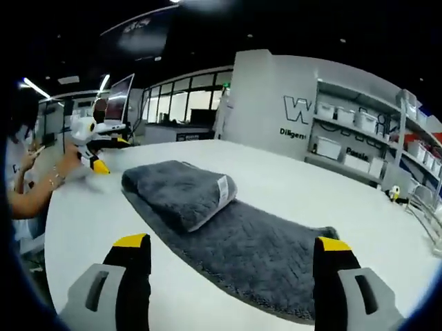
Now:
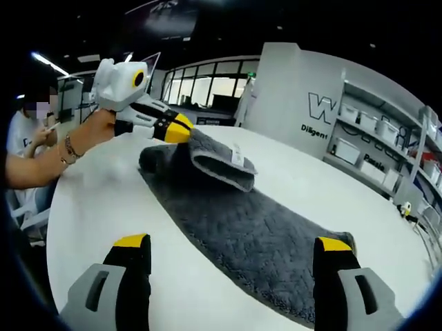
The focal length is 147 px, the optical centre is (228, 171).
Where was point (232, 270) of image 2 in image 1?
[213, 274]
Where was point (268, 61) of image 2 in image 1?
[242, 69]
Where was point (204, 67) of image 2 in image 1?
[180, 82]
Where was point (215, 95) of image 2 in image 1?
[192, 110]
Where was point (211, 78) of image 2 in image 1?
[187, 93]
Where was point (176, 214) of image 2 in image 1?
[158, 229]
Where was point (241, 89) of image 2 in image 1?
[217, 101]
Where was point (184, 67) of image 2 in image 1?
[161, 84]
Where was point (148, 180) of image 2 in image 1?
[131, 199]
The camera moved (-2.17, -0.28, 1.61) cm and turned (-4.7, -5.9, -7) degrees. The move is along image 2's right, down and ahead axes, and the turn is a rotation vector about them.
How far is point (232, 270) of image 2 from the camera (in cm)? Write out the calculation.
Match in image 1: (213, 274)
Lens distortion: too large to triangulate
Estimated depth: about 13.4 cm
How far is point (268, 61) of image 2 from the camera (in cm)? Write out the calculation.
Match in image 1: (242, 69)
Lens distortion: too large to triangulate
Estimated depth: about 224.8 cm
